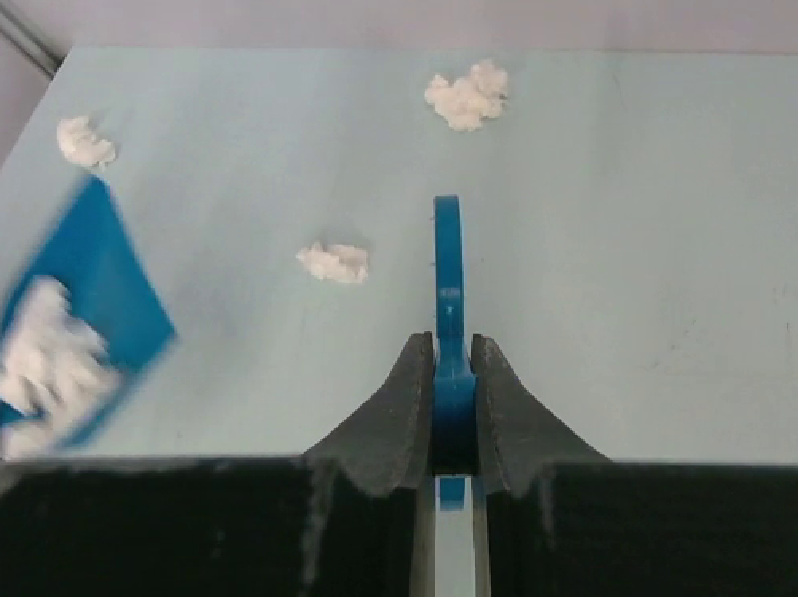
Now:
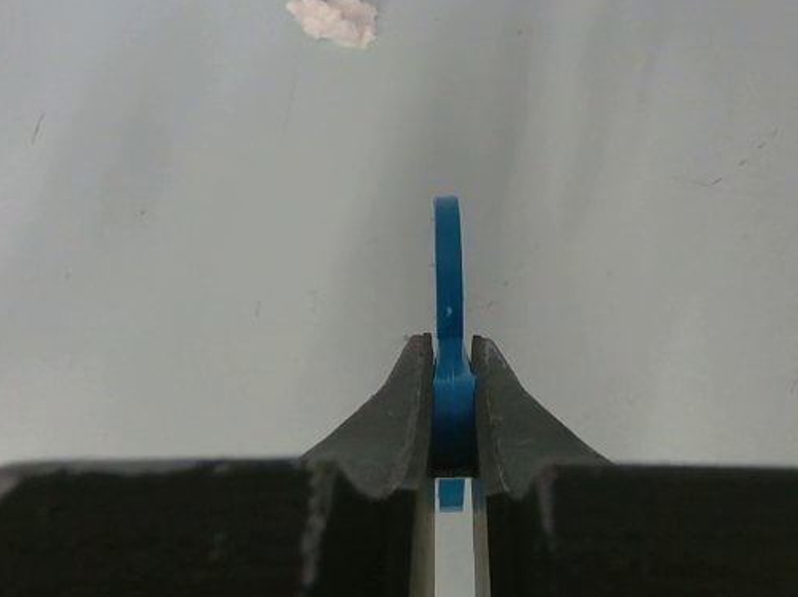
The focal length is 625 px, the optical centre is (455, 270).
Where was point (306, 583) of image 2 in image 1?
on the gripper
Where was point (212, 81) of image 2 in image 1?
[237, 319]
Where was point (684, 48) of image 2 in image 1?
[612, 261]
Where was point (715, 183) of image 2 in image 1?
[653, 366]
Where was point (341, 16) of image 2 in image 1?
[340, 261]
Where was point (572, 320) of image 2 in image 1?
hidden
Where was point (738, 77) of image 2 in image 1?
[658, 279]
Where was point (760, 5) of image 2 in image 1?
[666, 223]
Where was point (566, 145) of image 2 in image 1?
[529, 347]
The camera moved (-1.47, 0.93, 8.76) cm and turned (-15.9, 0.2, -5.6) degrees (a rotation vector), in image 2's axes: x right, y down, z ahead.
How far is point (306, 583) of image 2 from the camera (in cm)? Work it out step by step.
In image 1: it moves with the camera, so can't triangulate
Depth ≈ 3.6 cm
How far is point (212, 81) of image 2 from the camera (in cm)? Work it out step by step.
In image 1: (237, 319)
Lens distortion: small
Corrected for the turn = (237, 319) rotated by (15.9, -0.2, 5.6) degrees = (235, 122)
Parallax in y = 122 − 81 = 41 px
Pixels from centre = 122 − 270 = -148 px
Depth = (focal length × move down − pixels from centre × move ahead) ÷ parallax = (625 × 0.93 − (-148) × 8.76) ÷ 41 = (581.25 − (-1296.48)) ÷ 41 = 1877.73 ÷ 41 = 45.8 cm
